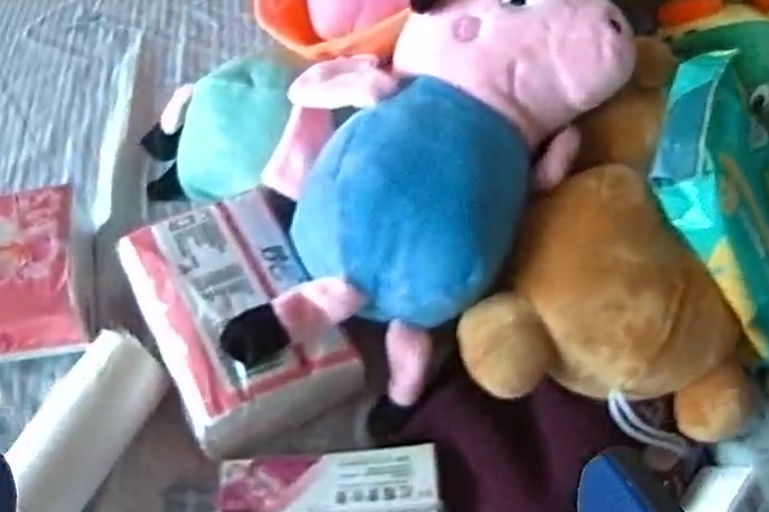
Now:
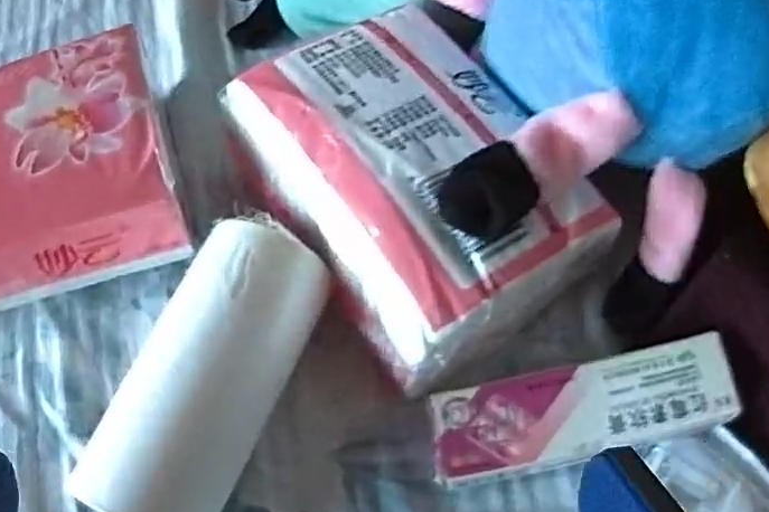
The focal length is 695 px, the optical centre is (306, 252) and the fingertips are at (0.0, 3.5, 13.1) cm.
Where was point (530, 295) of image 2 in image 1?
[287, 403]
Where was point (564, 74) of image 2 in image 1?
[320, 259]
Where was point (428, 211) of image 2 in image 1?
[216, 343]
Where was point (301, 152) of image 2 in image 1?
[153, 293]
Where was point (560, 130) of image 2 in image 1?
[306, 299]
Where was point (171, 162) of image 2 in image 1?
[84, 284]
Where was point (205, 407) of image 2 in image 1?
[72, 450]
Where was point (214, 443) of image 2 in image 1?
[76, 473]
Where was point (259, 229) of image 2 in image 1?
[120, 340]
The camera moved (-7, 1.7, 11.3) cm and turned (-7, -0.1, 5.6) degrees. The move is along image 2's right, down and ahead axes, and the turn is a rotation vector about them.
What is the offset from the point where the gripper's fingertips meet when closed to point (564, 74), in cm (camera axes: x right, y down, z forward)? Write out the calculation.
Match in image 1: (320, 259)
Lens distortion: too large to triangulate
Estimated depth ≈ 18.5 cm
Right of the camera ≈ 7.4 cm
Down from the camera ≈ -5.1 cm
Offset = (right, down, depth) - fingertips = (7.4, -5.1, 18.5) - (0.0, 3.5, 13.1) = (7.4, -8.6, 5.4) cm
Would closing now pinch that exact spot? no
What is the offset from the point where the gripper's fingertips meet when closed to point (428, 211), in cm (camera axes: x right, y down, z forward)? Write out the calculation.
Match in image 1: (216, 343)
Lens distortion: small
With the camera's turn undone = (216, 343) rotated by (7, 0.1, -5.6) degrees = (223, 266)
Disparity in x = 223 - 428 = -205 px
Pixels from centre = 223 - 306 = -83 px
Depth = (focal length × move right - pixels from centre × move ahead) / disparity = (695 × (-7) - (-83) × 11.3) / (-205) = (-4865 - (-937.9)) / (-205) = -3927.1 / (-205) = 19.2 cm
Right of the camera = (x - centre x) × depth / focal length = (428 - 306) × 19.2 / 695 = 3.4 cm
Down from the camera = (y - centre y) × depth / focal length = (211 - 252) × 19.2 / 695 = -1.1 cm
Offset = (right, down, depth) - fingertips = (3.4, -1.1, 19.2) - (0.0, 3.5, 13.1) = (3.4, -4.6, 6.1) cm
Would closing now pinch that exact spot? no
